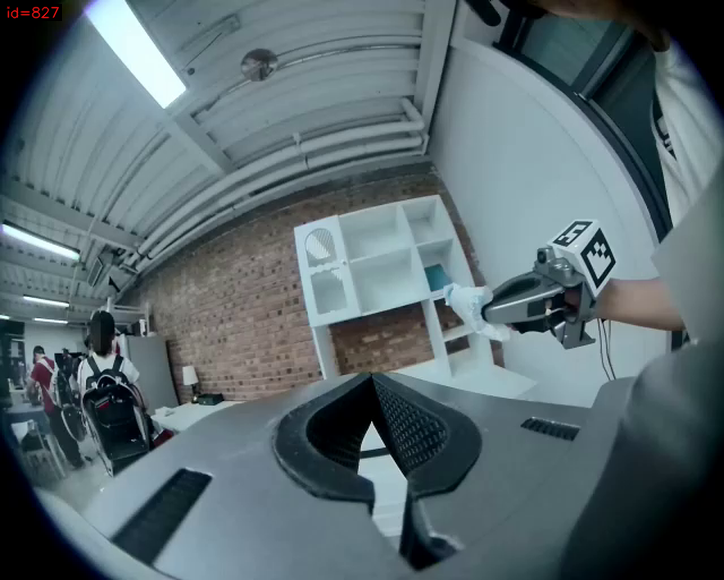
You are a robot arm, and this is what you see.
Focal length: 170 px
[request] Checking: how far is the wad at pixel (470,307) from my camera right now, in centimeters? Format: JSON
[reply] {"answer_cm": 21.3}
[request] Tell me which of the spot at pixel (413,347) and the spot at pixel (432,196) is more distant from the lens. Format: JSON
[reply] {"answer": "spot at pixel (413,347)"}
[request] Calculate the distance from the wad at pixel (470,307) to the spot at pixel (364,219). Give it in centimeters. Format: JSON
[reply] {"answer_cm": 106.7}
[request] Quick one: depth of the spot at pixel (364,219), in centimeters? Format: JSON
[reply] {"answer_cm": 113.9}
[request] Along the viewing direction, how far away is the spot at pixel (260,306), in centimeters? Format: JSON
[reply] {"answer_cm": 131.0}
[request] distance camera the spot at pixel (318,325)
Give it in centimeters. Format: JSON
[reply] {"answer_cm": 95.4}
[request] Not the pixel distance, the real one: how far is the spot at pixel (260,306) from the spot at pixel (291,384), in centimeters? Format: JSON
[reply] {"answer_cm": 69.3}
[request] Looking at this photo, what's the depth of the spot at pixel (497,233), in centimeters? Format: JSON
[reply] {"answer_cm": 100.5}
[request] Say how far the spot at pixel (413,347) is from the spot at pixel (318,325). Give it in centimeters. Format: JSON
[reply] {"answer_cm": 72.1}
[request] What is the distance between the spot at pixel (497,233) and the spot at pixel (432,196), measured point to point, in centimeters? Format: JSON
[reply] {"answer_cm": 52.9}
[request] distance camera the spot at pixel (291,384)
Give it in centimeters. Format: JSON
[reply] {"answer_cm": 120.6}
